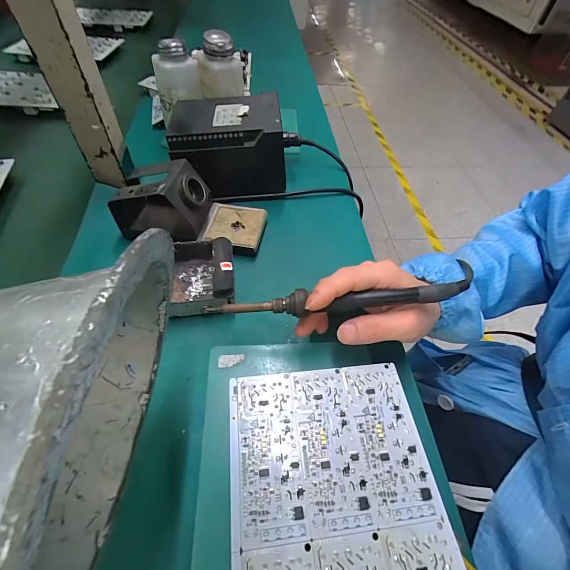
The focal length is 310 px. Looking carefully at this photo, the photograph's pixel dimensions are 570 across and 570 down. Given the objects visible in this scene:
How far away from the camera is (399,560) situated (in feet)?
0.600

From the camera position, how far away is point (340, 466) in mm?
211

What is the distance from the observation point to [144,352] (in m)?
0.214

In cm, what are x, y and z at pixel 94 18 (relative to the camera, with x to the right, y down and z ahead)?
(-51.8, -72.6, 83.9)

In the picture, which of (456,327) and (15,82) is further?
(15,82)

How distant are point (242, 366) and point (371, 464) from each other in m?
0.125

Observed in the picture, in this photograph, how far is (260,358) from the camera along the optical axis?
27.7 cm

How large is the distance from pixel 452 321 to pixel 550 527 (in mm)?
205

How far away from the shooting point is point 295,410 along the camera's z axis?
0.233 m

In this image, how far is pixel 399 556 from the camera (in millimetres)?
184

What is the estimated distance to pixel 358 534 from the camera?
0.623 feet

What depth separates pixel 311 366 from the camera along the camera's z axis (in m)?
0.277

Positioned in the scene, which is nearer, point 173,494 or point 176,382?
point 173,494

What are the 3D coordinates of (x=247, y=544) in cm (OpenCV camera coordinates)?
(-2.2, 15.4, 18.4)

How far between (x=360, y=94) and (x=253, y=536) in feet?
8.856

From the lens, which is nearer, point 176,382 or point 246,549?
point 246,549

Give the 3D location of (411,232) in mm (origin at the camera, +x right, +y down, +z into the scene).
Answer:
(595, -248, 1448)

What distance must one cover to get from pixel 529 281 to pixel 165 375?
37.8cm

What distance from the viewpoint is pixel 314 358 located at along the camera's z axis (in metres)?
0.282

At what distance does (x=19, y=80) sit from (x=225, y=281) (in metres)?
0.637

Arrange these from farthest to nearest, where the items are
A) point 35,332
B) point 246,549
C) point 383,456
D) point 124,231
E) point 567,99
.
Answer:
point 567,99 → point 124,231 → point 383,456 → point 246,549 → point 35,332

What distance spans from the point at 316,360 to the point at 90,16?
1.119 meters

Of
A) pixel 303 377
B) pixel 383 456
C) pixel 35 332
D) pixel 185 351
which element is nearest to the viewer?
pixel 35 332
